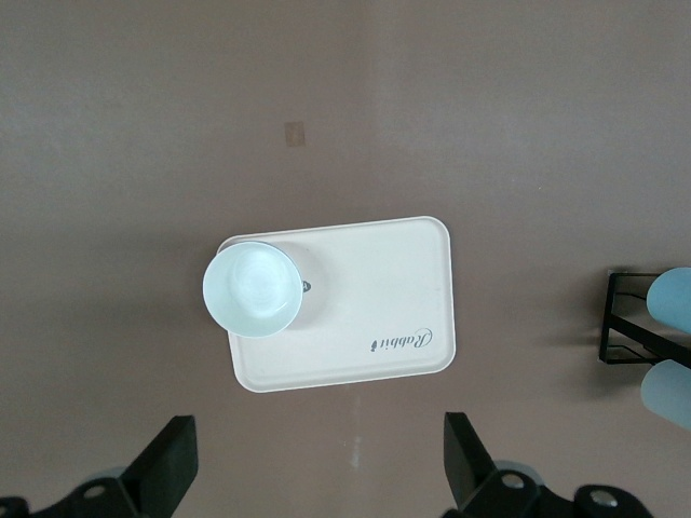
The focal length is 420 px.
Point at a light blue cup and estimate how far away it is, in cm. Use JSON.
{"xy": [669, 298], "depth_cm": 48.2}
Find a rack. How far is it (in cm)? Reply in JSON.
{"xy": [637, 332], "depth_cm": 52.1}
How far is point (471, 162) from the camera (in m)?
0.543
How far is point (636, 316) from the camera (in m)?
0.588
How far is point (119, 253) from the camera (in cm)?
54.9
